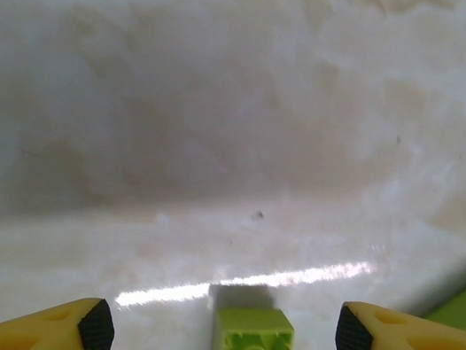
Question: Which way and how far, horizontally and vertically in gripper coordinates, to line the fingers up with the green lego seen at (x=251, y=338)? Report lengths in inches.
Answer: 0.5 in to the right, 2.3 in down

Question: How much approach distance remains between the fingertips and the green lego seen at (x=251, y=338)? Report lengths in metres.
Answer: 0.043 m

